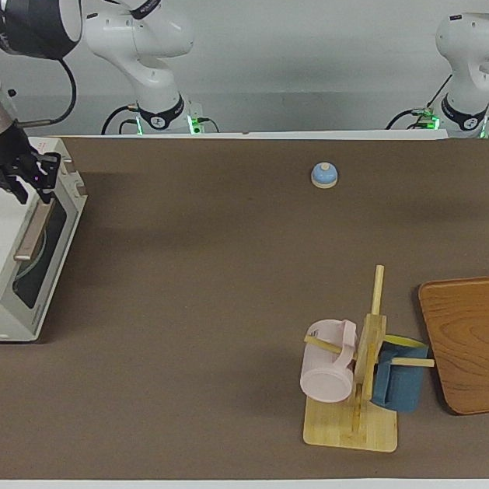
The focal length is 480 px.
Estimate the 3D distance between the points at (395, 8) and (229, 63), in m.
0.618
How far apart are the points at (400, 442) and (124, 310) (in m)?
0.579
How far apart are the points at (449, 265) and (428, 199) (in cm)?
18.5
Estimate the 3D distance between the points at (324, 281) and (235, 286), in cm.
18.4
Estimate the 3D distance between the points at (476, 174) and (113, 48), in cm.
90.9
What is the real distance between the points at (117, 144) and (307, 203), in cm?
52.1
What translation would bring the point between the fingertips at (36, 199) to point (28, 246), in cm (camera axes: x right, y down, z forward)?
-3.5, 7.8, 3.8
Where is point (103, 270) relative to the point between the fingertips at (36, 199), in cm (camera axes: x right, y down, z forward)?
1.1, 13.5, 22.8
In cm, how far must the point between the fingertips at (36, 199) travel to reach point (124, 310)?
28.5
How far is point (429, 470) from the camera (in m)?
0.789
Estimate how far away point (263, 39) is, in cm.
169.3
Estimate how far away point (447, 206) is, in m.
1.126
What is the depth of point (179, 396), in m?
0.859
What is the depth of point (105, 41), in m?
1.086
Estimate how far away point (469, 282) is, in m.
0.994
